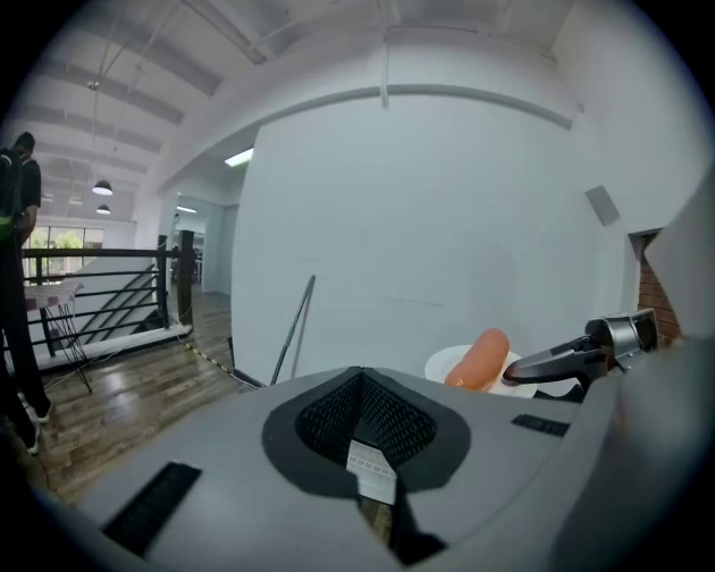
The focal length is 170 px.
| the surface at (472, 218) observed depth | 64 cm. |
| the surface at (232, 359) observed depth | 123 cm. |
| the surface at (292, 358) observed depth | 96 cm. |
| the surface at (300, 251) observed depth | 89 cm. |
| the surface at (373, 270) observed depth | 79 cm. |
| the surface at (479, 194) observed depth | 62 cm. |
